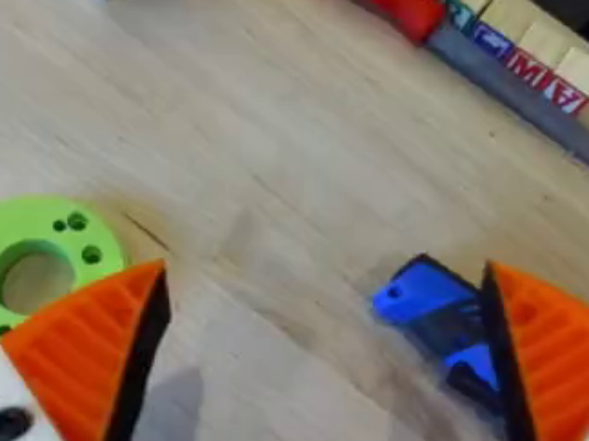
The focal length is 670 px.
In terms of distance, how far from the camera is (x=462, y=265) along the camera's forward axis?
391 millimetres

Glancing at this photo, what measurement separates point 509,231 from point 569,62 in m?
0.12

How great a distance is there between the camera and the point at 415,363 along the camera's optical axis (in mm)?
360

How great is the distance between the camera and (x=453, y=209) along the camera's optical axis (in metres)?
0.41

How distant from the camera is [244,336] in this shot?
348 mm

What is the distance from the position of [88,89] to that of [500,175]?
25.6 centimetres

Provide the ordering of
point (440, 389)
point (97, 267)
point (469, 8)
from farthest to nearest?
1. point (469, 8)
2. point (440, 389)
3. point (97, 267)

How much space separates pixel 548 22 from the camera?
1.503 ft

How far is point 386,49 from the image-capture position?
44.5 centimetres

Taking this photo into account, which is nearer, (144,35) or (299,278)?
(299,278)

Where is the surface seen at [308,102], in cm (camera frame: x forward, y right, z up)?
(41.5, 0.9, 7.3)

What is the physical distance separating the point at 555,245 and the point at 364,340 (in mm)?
142

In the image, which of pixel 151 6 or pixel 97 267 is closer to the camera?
pixel 97 267

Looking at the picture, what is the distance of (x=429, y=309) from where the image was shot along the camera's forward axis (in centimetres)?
34.1

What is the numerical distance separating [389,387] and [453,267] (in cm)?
8.4

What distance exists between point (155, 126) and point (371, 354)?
179 millimetres

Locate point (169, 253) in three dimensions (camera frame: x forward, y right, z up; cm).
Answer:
(35.8, -6.7, -1.8)

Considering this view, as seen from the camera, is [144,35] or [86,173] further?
[144,35]

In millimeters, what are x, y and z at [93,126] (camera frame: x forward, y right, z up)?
(379, -113, 53)

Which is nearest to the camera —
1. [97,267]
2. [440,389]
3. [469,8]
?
[97,267]

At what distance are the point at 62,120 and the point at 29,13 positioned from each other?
0.07 m

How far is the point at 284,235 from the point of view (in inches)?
14.80

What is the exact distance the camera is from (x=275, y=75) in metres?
0.42
